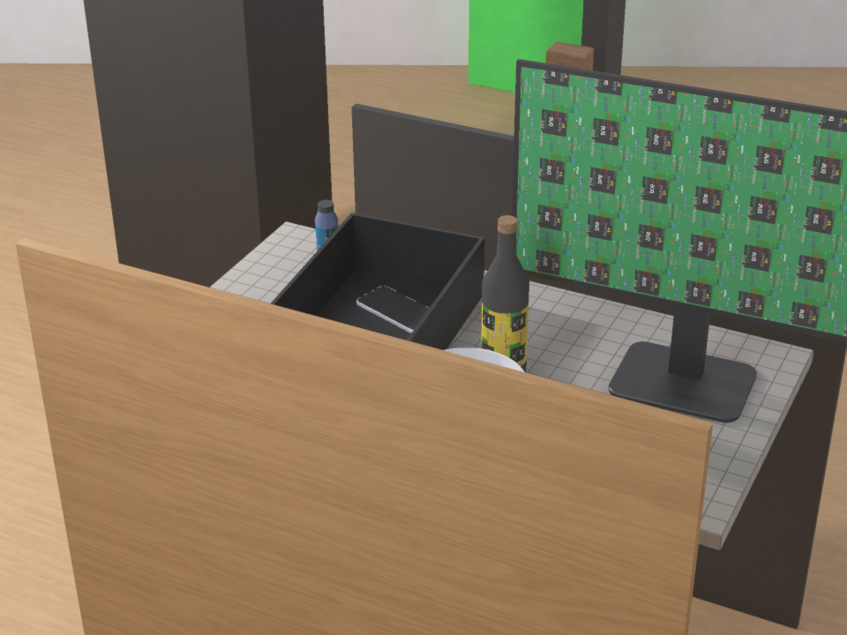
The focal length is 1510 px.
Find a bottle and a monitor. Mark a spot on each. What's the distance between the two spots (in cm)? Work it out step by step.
Bottle: pixel (505, 298), depth ≈ 241.7 cm
Monitor: pixel (683, 216), depth ≈ 236.1 cm
Gap across the image ≈ 30.2 cm
Depth gap = 241.7 - 236.1 = 5.6 cm
Distance = √(gap across the image² + depth gap²) = √(30.2² + 5.6²) = 30.7 cm
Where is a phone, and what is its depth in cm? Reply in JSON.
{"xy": [393, 307], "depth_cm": 271.0}
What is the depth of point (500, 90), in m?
5.744
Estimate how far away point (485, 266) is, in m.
3.217
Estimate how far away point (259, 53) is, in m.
3.601
